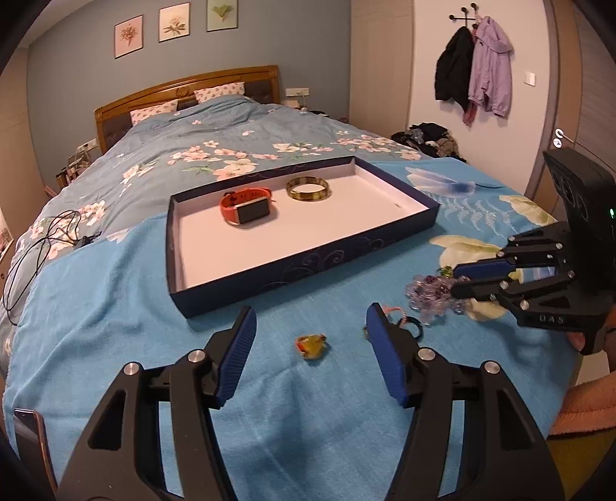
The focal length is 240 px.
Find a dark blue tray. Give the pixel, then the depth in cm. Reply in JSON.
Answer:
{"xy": [308, 265], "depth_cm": 19.9}

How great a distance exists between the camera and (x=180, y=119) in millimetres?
1389

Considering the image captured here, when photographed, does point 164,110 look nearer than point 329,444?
No

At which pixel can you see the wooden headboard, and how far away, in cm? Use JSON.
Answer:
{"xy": [185, 92], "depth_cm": 150.8}

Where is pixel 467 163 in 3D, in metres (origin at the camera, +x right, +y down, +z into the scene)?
(1.149, -0.616, 1.376)

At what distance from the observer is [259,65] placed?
1.715 metres

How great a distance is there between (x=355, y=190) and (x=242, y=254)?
0.636 feet

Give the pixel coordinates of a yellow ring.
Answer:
(311, 345)

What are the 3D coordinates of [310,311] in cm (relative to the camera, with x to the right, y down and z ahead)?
(0.0, 4.9, 18.1)

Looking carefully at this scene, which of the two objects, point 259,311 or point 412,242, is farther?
point 412,242

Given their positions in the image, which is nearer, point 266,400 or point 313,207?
point 266,400

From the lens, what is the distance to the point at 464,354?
14.2cm

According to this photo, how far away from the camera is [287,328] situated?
0.168 meters

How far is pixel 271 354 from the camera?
151 mm

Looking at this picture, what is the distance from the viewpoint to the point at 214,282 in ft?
0.530

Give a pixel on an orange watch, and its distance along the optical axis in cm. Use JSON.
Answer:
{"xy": [246, 205], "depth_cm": 25.7}

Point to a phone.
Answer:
(31, 443)

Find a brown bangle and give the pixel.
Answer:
[308,188]

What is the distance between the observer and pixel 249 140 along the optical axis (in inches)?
35.76

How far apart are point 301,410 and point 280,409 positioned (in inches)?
0.49

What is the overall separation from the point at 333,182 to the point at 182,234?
0.231m

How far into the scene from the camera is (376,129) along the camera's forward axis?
213.1 cm

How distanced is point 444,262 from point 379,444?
0.187 meters
